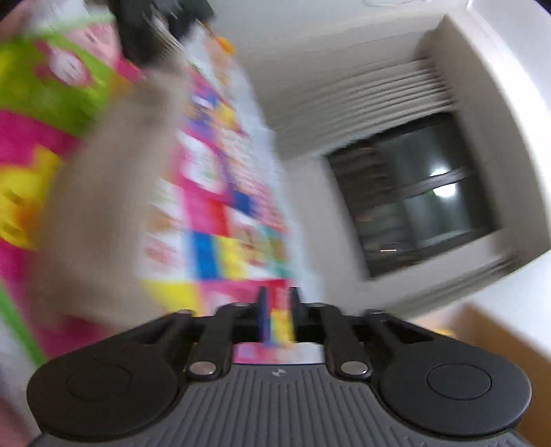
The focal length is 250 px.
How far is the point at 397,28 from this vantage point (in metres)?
1.436

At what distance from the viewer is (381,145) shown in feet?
7.457

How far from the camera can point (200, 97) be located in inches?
27.39

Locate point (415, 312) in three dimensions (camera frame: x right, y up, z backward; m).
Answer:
(1.206, -0.689, -1.951)

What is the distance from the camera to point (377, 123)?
2094 millimetres

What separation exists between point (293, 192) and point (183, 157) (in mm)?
1882

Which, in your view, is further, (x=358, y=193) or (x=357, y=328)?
(x=358, y=193)

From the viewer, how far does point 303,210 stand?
2.338 meters

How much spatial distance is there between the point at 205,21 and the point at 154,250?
3.960 ft

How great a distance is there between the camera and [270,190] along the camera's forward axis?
1.223 metres

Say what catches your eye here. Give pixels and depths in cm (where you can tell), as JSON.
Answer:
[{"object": "mat", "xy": [220, 213], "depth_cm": 63.2}, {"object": "garment", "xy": [103, 193]}]

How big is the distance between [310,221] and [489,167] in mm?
1853

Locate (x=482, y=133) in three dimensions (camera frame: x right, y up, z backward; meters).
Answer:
(1.878, 0.916, -1.666)

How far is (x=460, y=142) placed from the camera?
2077 millimetres

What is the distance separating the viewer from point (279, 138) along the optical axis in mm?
2280

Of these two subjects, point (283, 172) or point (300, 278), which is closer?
point (300, 278)

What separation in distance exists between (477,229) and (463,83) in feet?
4.704

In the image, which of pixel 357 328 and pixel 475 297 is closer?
pixel 357 328
